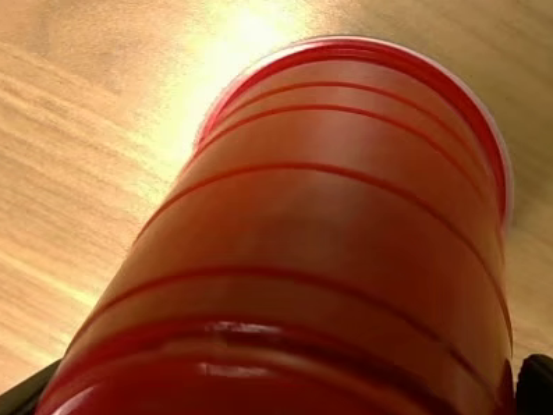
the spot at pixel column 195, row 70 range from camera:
15.8 cm.
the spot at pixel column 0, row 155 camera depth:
18.6 cm.
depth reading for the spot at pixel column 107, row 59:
16.3 cm.
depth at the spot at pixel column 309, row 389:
5.9 cm.
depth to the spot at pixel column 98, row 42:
16.1 cm.
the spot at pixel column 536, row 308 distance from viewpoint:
16.5 cm.
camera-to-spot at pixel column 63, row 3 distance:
15.9 cm.
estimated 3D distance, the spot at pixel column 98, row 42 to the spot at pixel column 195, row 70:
3.0 cm.
